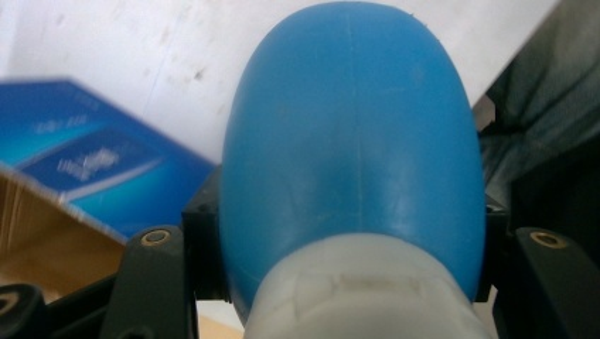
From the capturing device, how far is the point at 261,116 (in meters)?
0.073

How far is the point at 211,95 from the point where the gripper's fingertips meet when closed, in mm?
254

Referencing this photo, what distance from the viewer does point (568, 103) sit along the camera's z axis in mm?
394

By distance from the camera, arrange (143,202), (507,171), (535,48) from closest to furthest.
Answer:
(143,202), (535,48), (507,171)

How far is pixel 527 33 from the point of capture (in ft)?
0.911

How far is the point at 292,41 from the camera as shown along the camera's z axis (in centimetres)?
7.8

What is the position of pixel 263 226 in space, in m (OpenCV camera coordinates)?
(-0.008, 0.013, 0.068)

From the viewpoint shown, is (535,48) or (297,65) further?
(535,48)

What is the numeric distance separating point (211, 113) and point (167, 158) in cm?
6.7

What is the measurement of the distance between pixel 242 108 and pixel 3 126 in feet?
0.838

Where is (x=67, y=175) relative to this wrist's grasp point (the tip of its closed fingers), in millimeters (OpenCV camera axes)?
(-178, -3, 107)

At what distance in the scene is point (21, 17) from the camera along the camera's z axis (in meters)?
0.322

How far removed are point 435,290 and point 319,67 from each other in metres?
0.053

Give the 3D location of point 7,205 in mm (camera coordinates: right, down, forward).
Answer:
(-218, 27, 227)

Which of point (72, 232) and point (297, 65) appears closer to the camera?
point (297, 65)

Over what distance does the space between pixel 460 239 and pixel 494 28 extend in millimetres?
294

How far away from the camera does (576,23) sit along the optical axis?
0.355 metres

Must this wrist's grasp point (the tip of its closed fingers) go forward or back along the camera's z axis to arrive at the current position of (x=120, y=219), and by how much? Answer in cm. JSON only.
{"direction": "forward", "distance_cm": 10.2}

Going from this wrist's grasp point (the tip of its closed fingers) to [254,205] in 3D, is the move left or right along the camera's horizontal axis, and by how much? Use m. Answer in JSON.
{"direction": "left", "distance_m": 0.020}

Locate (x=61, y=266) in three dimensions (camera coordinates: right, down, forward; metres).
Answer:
(-0.206, 0.083, 0.262)

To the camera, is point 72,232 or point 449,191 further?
point 72,232

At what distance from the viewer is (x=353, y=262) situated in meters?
0.055

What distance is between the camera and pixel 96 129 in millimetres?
288

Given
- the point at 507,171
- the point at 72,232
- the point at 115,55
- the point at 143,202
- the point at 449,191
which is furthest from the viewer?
the point at 507,171

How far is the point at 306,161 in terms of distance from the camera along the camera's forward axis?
6.7cm

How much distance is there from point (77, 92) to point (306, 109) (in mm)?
354

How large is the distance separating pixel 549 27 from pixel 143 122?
488mm
